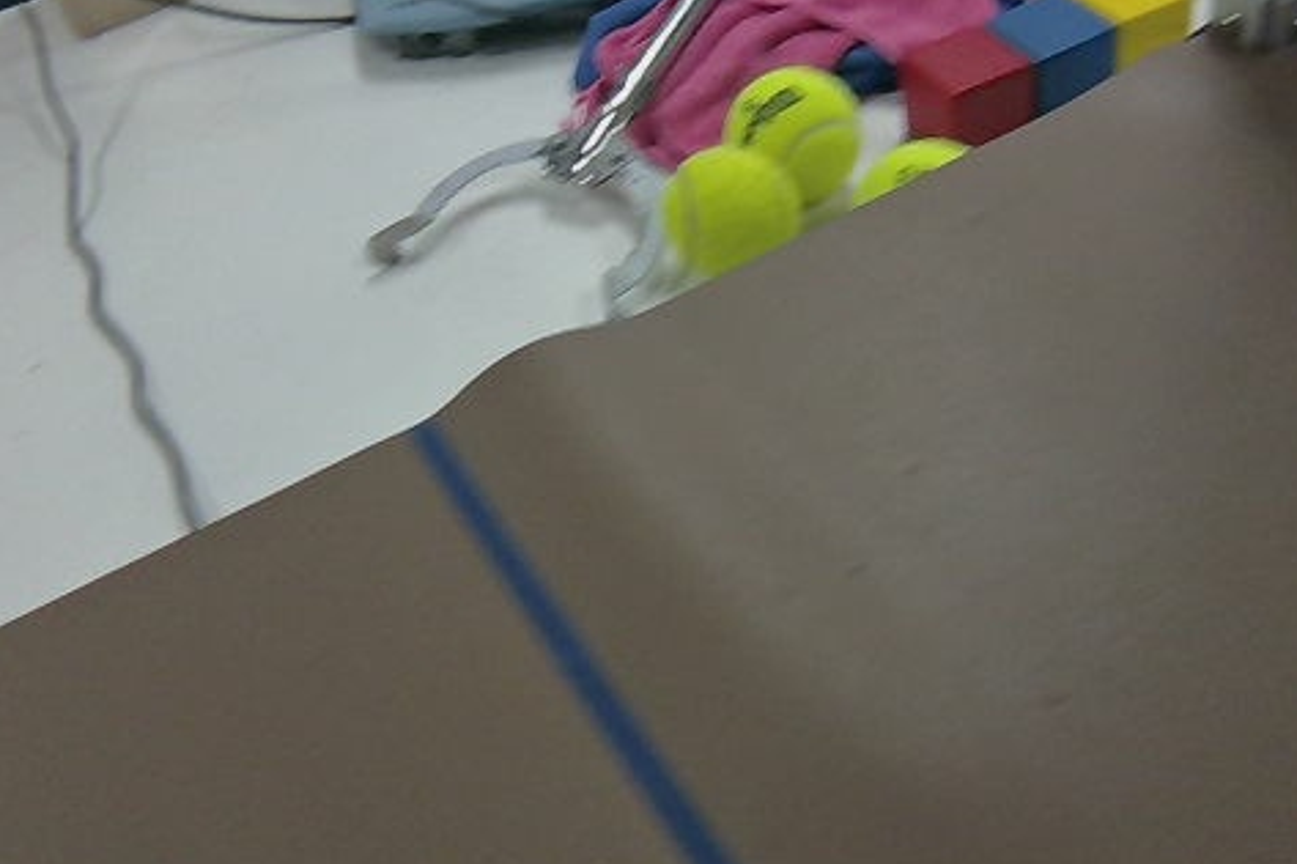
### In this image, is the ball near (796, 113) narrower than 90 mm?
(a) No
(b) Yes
b

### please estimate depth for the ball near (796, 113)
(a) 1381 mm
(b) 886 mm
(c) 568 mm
c

